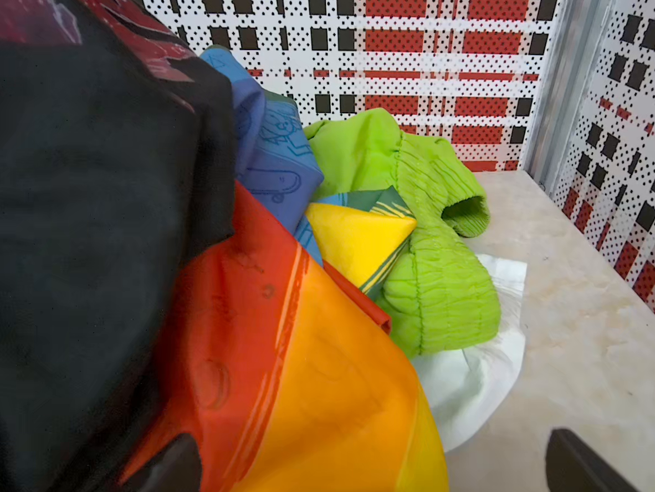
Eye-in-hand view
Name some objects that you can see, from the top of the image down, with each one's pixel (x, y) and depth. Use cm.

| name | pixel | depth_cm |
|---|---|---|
| blue printed cloth | [277, 163] | 19.0 |
| lime green garment | [437, 296] | 20.1 |
| white cloth | [462, 388] | 21.3 |

